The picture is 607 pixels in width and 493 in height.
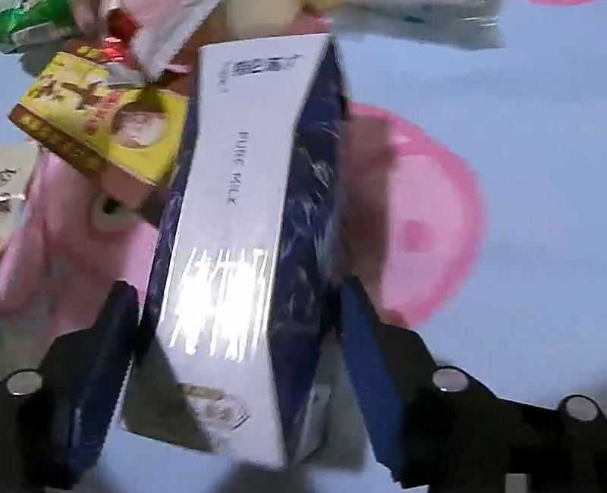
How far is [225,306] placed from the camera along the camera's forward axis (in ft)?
0.355

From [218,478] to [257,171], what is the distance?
10.2 centimetres

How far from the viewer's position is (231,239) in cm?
11.3

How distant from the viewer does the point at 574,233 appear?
0.137 m

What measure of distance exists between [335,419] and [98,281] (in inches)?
4.36

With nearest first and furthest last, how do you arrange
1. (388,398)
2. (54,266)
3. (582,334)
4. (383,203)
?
(388,398)
(582,334)
(383,203)
(54,266)

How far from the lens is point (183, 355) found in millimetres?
107

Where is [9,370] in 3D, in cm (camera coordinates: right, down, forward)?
(-13.0, 6.2, 17.7)

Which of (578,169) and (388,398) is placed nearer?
(388,398)

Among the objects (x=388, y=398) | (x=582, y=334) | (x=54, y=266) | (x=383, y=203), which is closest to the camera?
(x=388, y=398)

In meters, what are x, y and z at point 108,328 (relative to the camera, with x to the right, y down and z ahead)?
(-0.042, 0.019, 0.095)

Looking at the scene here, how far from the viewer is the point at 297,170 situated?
117 mm

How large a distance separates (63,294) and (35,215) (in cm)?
5.2

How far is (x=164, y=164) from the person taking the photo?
0.528ft

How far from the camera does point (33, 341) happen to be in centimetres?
18.0

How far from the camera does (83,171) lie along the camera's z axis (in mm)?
171

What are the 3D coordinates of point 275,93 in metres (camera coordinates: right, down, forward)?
(-0.007, -0.043, 0.126)

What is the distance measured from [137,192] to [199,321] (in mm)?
73

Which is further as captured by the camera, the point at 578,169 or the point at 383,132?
the point at 383,132

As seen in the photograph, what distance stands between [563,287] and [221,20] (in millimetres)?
158

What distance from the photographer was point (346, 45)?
0.628 ft

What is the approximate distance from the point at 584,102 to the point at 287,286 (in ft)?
0.443

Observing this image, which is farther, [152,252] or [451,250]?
[152,252]
